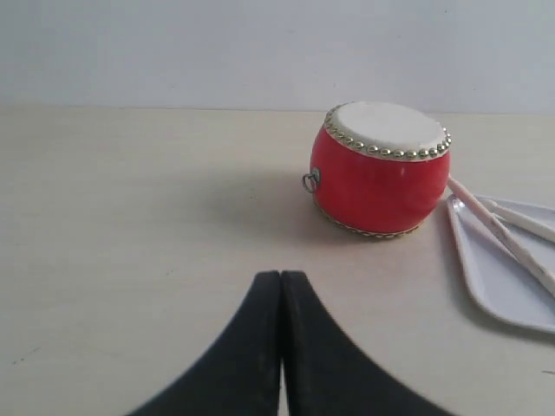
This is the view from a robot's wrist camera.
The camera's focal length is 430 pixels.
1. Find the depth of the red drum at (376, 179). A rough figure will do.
39 centimetres, roughly.
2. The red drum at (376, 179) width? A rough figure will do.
It measures about 13 centimetres.
